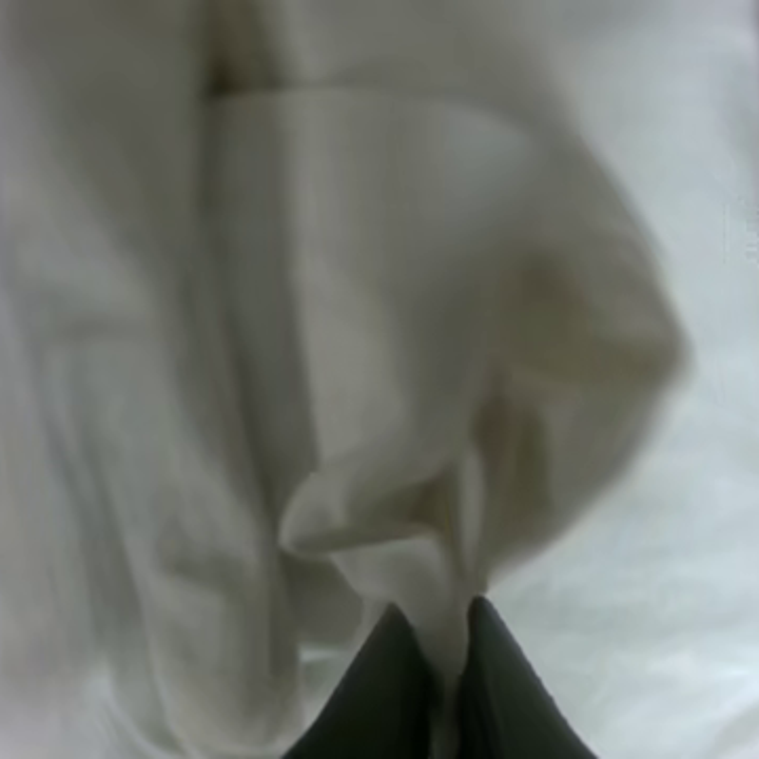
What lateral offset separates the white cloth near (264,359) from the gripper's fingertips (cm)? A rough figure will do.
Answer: Left: 4 cm.
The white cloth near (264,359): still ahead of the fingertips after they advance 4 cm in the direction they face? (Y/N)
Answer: Y.
